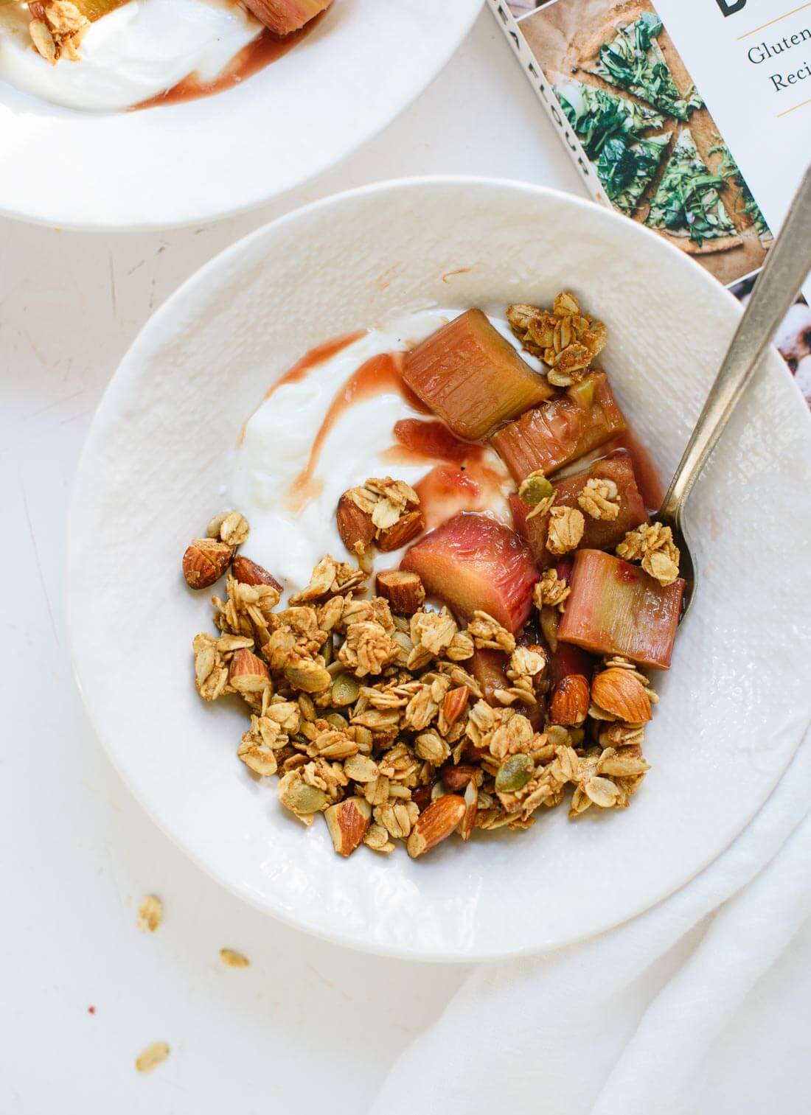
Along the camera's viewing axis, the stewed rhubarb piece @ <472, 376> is 41 centimetres out.
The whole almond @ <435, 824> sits 40 centimetres from the camera.
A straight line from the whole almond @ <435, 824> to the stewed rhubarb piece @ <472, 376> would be 13 centimetres long.
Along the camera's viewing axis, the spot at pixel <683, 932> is 42 centimetres out.
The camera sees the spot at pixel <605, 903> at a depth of 41 centimetres.
